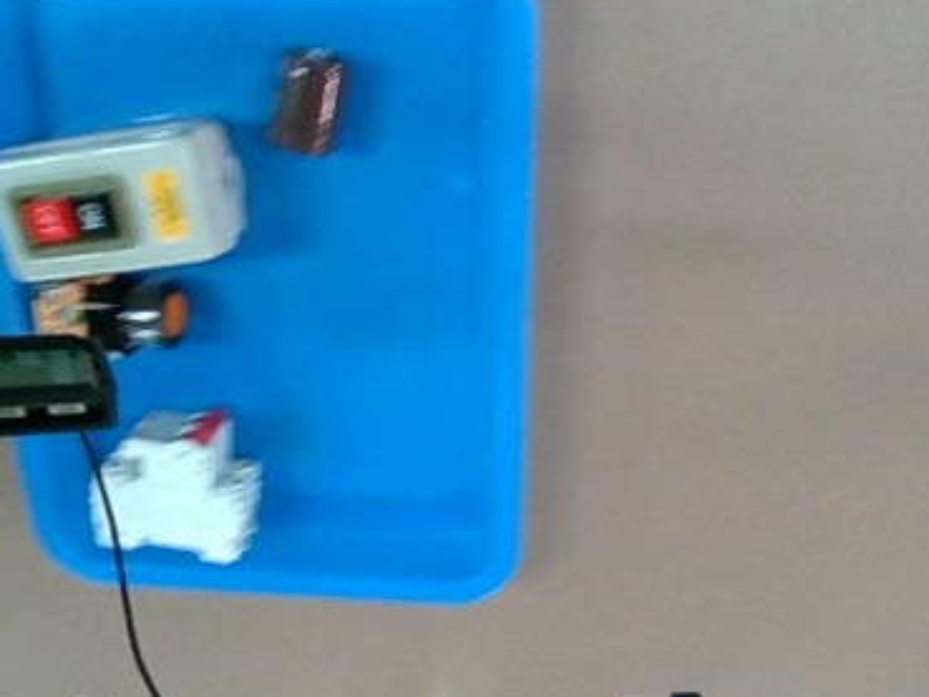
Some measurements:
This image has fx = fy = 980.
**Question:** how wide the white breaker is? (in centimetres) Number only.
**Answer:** 7.9

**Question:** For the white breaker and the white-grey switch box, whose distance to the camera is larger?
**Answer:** white breaker

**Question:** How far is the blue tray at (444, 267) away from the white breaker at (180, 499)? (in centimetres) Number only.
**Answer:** 18.2

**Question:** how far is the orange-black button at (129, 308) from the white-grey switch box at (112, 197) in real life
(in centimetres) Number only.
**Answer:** 6.6

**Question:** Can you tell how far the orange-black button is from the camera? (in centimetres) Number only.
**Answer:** 47.2

